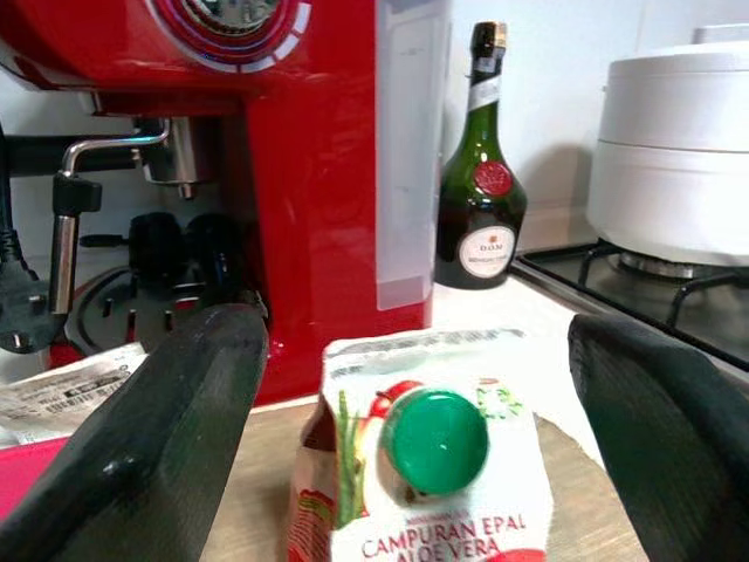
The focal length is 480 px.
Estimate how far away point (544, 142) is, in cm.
58.2
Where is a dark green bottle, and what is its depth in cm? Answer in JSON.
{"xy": [482, 196], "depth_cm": 44.4}
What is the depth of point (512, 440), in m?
0.146
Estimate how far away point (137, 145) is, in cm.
24.7
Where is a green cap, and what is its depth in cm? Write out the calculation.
Pixel: (435, 436)
Opposite edges: (398, 401), (475, 478)
Size in the image = √((475 − 398)² + (478 − 401)²) = 109 px
True size ≈ 3.1 cm
Distance from the camera = focal length × true size ÷ size in the image = 480 × 3.1 ÷ 109 = 13.7 cm
